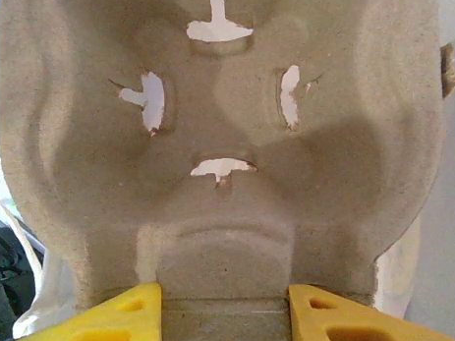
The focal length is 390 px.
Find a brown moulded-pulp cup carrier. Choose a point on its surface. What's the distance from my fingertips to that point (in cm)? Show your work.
Where the fingertips would meet: at (227, 308), depth ≈ 9.3 cm
Brown moulded-pulp cup carrier: at (216, 92), depth ≈ 13.2 cm
Forward = object depth - fingertip depth = 13.2 - 9.3 = 3.9 cm
Right of the fingertips ≈ -0.3 cm
Down from the fingertips ≈ -5.9 cm
Total distance = sqrt(forward^2 + right^2 + down^2) = sqrt(3.9^2 + (-0.3)^2 + (-5.9)^2) = 7.1 cm
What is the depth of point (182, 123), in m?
0.13
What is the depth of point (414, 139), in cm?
9.0
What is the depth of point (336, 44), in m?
0.10
